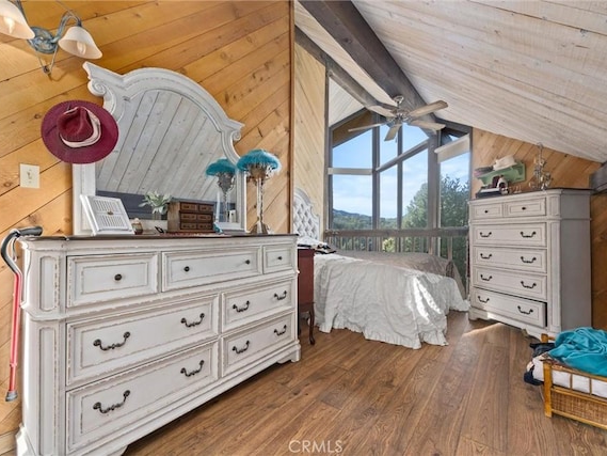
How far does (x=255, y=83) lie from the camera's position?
2663 millimetres

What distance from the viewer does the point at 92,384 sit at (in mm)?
1259

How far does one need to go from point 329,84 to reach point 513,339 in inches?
199

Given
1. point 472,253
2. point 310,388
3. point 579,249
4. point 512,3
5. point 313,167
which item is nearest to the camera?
point 512,3

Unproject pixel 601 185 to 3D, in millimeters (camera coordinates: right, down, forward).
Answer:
(2671, -384, 2608)

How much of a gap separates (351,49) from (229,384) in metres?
2.98

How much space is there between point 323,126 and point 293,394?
185 inches

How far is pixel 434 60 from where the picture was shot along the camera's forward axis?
2.58m

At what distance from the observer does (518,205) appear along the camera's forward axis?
2819 millimetres

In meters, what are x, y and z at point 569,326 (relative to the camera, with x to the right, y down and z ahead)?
(2.34, 0.86, 2.56)

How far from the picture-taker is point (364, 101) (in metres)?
5.44

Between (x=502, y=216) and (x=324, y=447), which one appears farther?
(x=502, y=216)

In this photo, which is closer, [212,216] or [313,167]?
[212,216]

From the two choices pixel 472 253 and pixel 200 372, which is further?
pixel 472 253

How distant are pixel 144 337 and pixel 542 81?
274 cm

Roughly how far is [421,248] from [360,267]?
224 cm

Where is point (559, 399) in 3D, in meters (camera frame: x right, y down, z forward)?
(1.43, 0.96, 1.63)

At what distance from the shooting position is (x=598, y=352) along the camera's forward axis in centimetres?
163

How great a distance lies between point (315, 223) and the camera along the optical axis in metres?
5.10

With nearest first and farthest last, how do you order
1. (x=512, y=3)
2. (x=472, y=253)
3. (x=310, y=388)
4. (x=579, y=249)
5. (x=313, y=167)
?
(x=512, y=3), (x=310, y=388), (x=579, y=249), (x=472, y=253), (x=313, y=167)

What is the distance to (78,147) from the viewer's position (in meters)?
1.58

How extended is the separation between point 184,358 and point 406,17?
8.93ft

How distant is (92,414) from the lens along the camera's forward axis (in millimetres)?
1267
